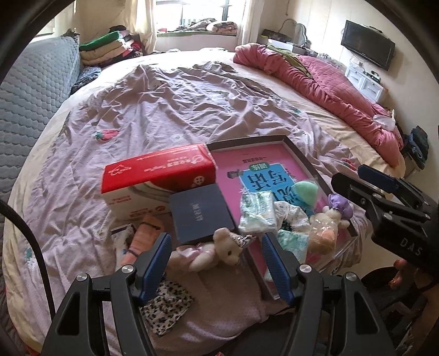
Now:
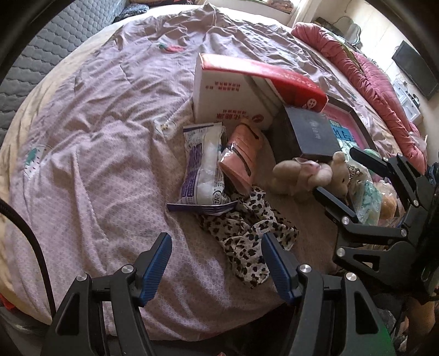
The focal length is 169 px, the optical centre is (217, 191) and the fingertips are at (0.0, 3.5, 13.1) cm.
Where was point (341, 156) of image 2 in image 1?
[220, 233]
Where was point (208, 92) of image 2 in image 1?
[113, 205]
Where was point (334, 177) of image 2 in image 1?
[218, 253]
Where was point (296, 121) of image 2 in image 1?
[179, 210]
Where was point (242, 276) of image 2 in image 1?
[151, 329]
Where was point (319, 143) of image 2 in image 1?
[200, 225]
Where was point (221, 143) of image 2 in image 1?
[126, 246]
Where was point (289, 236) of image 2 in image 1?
[179, 305]
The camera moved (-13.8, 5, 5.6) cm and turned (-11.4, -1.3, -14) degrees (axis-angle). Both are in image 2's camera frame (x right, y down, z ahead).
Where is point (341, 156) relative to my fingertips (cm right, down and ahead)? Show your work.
In image 1: (220, 233)
Lens distortion: too large to triangulate
Estimated depth ≈ 15.0 cm
Right of the camera ≈ 13.9 cm
Down from the camera ≈ -4.0 cm
From the fingertips = (right, down, depth) − fingertips = (13.9, -4.0, 15.0) − (0.0, 3.5, 13.1) = (13.9, -7.5, 1.9) cm
Is that point where the fingertips would close? no
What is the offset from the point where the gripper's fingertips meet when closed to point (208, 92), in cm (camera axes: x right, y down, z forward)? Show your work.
In image 1: (113, 205)
Lens distortion: too large to triangulate
Estimated depth ≈ 16.3 cm
Right of the camera ≈ -1.0 cm
Down from the camera ≈ -11.0 cm
From the fingertips = (right, down, depth) − fingertips = (-1.0, -11.0, 16.3) − (0.0, 3.5, 13.1) = (-1.0, -14.5, 3.2) cm
Is that point where the fingertips would close? no
